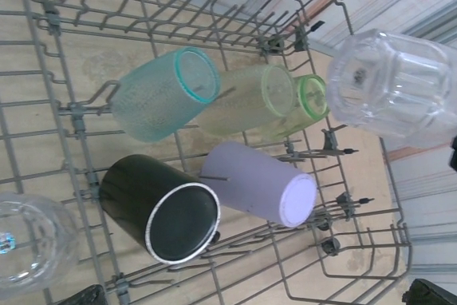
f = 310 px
**Question:** In the picture, if the purple cup slid a little to the left, would the sideways gap between the purple cup and the black mug widen?
A) yes
B) no
**Answer:** B

**Question:** Which edge of the image, left or right, should be trimmed inward to remove the purple cup while keeping the black mug?
A) right
B) left
**Answer:** A

